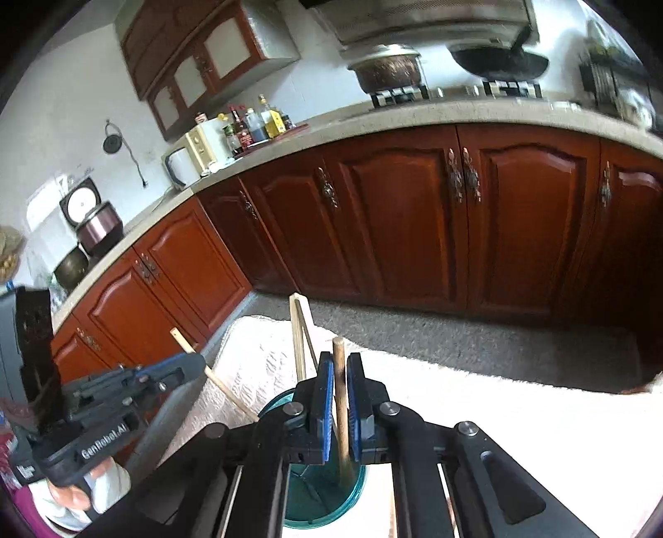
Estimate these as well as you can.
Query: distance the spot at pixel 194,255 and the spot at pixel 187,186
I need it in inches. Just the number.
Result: 15.6
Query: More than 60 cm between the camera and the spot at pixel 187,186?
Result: yes
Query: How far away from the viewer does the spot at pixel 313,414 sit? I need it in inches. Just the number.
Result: 3.1
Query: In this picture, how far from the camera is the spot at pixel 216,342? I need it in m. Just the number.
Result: 1.330
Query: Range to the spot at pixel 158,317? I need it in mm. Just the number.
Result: 1012
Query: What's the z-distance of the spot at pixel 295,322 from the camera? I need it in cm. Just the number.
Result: 15.7
